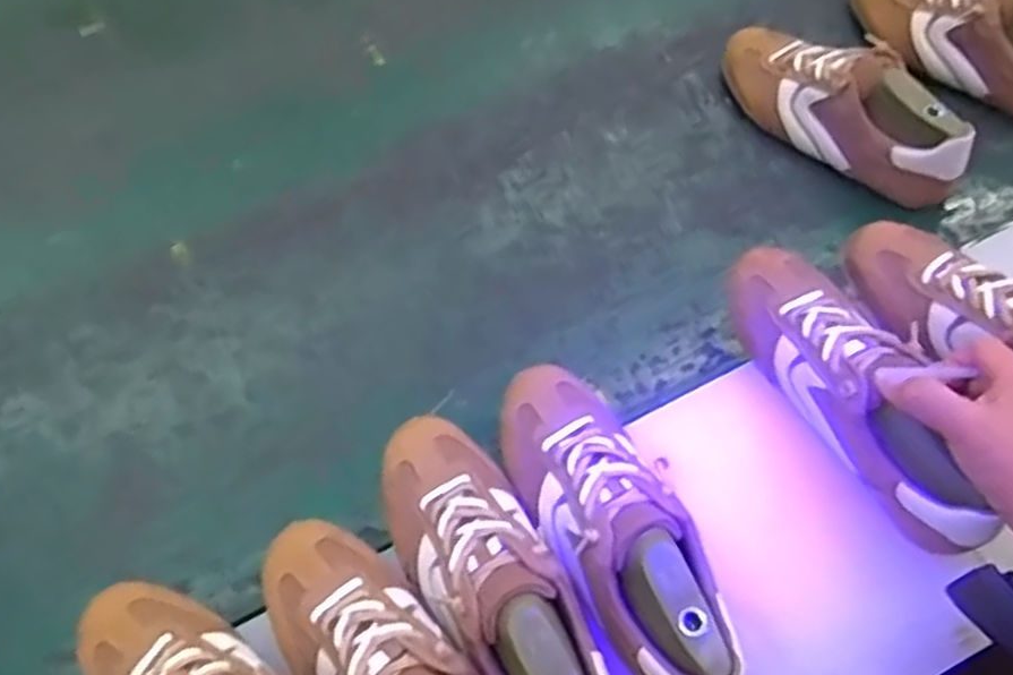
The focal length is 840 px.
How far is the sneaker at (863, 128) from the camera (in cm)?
78.9
